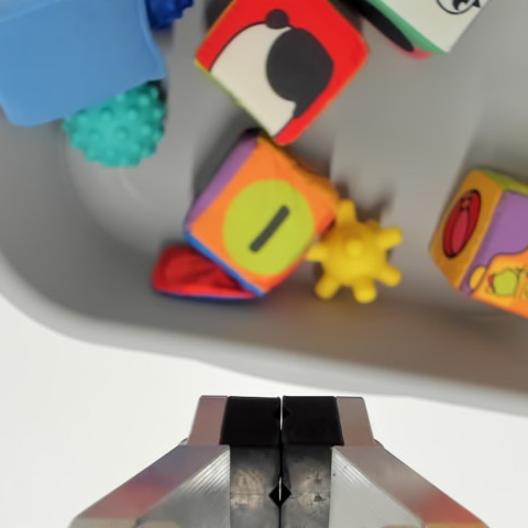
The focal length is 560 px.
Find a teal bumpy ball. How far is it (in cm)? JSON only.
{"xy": [121, 124], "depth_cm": 36.2}
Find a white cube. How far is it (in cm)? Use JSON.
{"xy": [427, 21], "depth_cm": 32.6}
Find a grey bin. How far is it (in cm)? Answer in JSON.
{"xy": [59, 297], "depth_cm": 35.7}
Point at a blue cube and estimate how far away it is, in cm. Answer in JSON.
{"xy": [66, 53], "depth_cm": 31.0}
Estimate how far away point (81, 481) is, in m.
0.53
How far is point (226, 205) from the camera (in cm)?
36.4
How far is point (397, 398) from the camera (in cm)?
49.8
